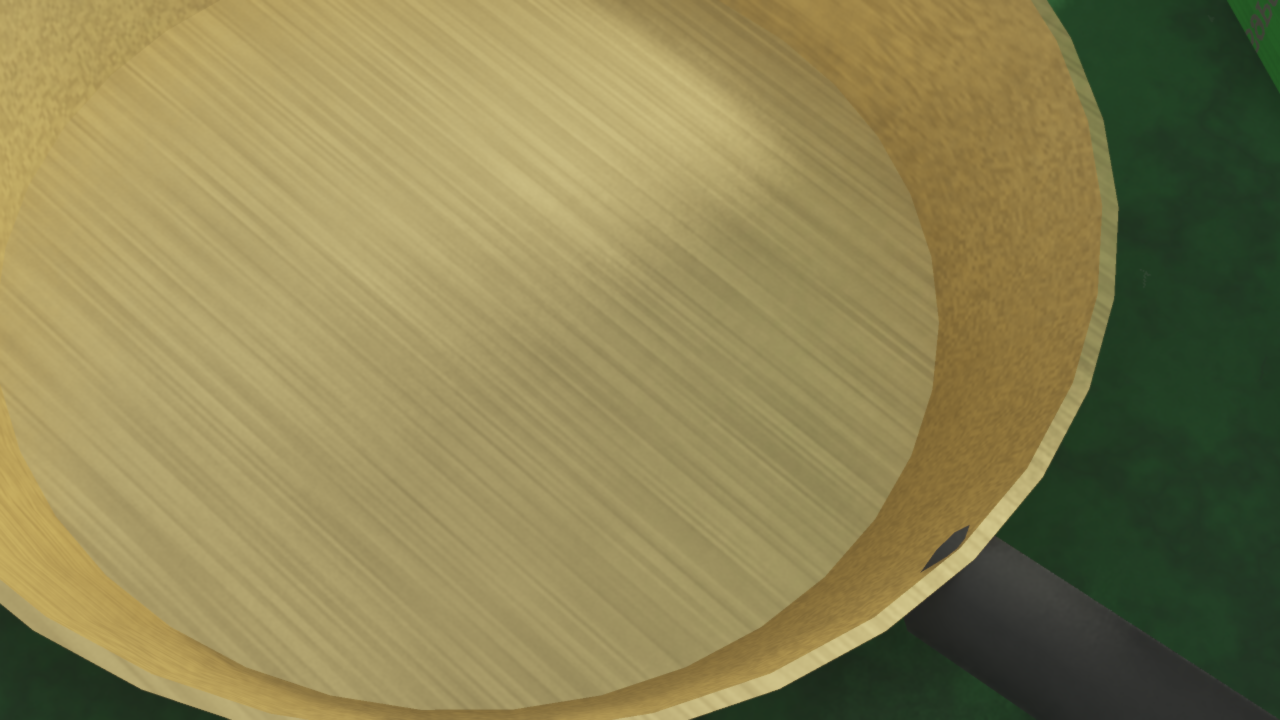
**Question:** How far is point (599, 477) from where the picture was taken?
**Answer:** Roughly 45.6 centimetres.

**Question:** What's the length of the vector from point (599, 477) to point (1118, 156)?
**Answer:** I get 13.9 centimetres.

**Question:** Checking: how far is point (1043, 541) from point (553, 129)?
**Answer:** 13.3 centimetres or so.

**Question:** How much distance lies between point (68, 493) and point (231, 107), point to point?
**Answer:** Close to 9.6 centimetres.

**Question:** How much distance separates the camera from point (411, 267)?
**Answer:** I'd estimate 48.1 centimetres.

